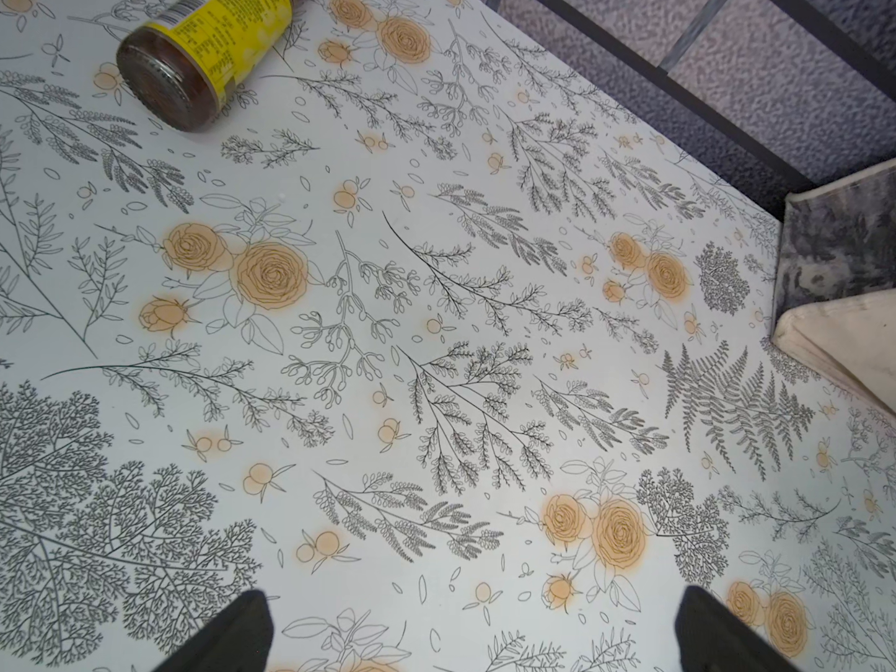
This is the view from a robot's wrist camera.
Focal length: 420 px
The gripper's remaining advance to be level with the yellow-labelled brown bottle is 19.1 cm.
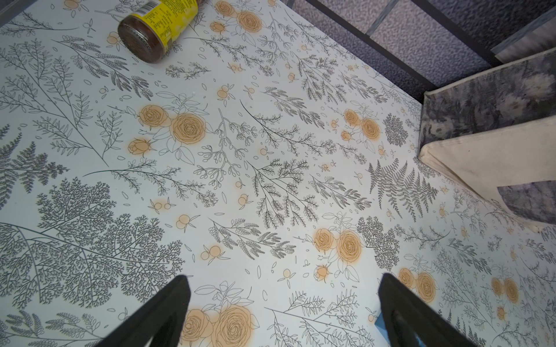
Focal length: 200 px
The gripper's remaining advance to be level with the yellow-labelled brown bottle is 19.6 cm.
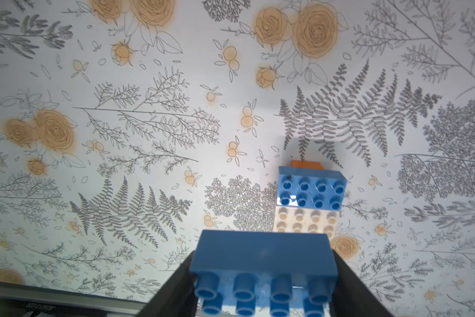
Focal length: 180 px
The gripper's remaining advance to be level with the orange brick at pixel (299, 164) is 11.3 cm.
